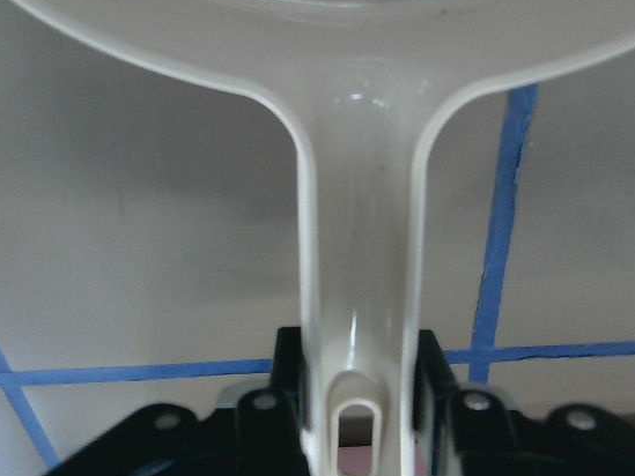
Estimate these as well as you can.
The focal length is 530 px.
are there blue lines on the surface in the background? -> yes, there are
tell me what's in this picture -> a glossy white object with a handle that flares out at the top sits between black gripper fingers, over a pale surface marked with blue lines.
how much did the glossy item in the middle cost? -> can't tell from the photo
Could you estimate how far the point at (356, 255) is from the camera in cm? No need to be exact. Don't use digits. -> Sixteen centimetres
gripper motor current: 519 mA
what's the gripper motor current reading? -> 519 mA
